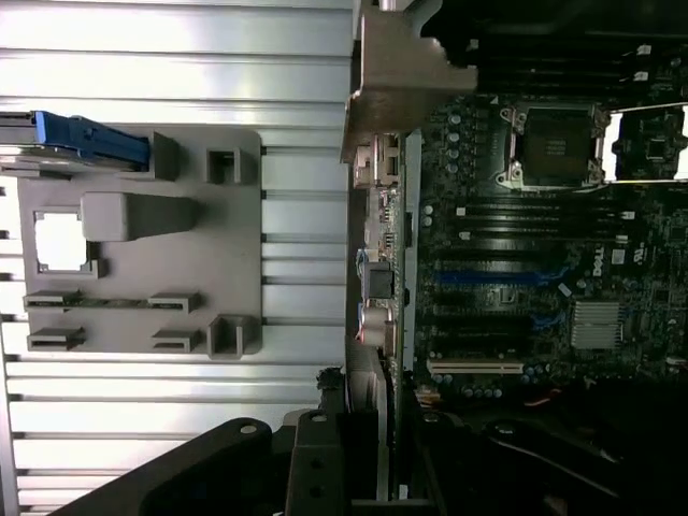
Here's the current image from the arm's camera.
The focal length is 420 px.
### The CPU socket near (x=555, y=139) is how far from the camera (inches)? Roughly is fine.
Approx. 14 inches.

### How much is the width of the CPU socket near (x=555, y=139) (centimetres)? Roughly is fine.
Approx. 8 centimetres.

